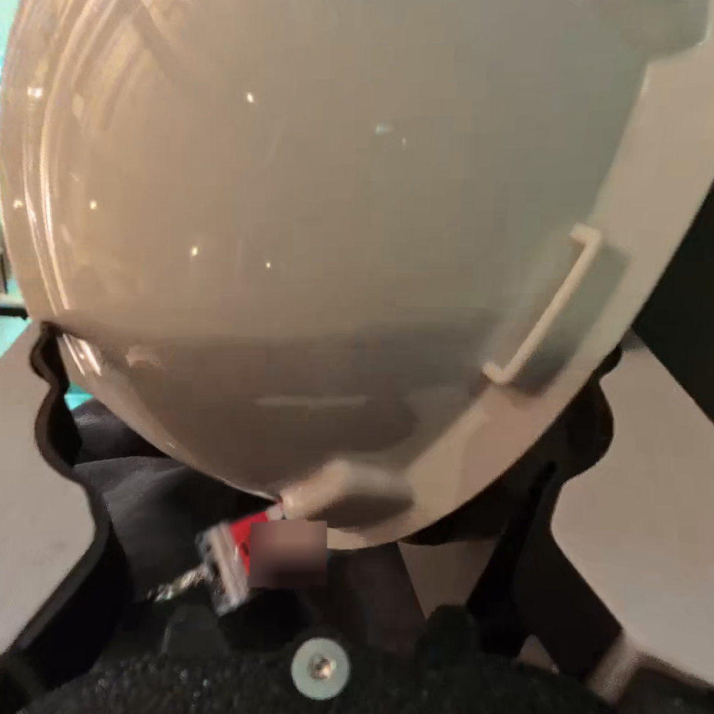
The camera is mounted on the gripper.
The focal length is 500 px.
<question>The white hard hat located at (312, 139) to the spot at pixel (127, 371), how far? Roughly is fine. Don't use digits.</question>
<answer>seven centimetres</answer>
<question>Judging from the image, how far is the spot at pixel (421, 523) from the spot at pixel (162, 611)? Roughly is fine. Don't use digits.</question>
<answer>twenty-seven centimetres</answer>
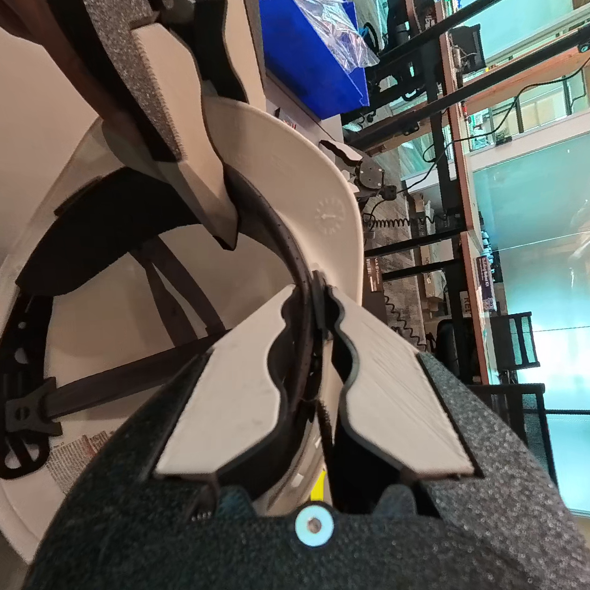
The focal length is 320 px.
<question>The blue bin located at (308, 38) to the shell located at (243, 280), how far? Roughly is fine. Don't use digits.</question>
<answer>forty-six centimetres</answer>
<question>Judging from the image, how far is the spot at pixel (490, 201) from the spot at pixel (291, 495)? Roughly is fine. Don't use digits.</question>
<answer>four hundred fourteen centimetres</answer>
